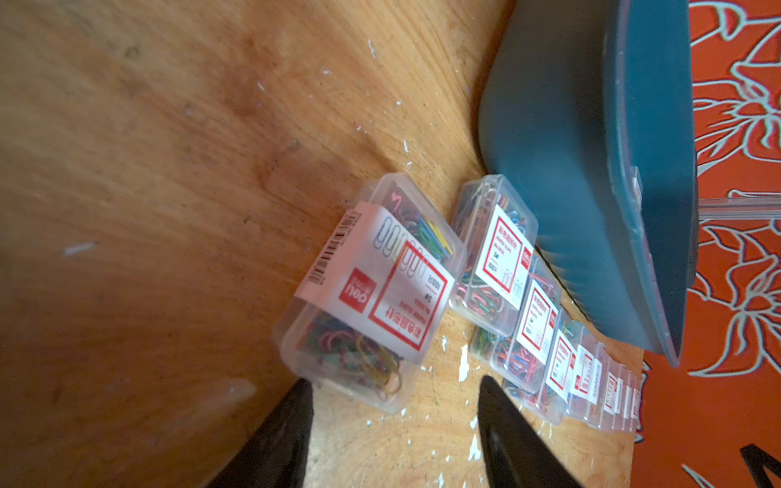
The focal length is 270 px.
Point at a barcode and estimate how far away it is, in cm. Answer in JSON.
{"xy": [315, 277], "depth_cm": 8.8}
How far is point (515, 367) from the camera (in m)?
0.153
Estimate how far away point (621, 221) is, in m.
0.123
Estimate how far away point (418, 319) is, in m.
0.101
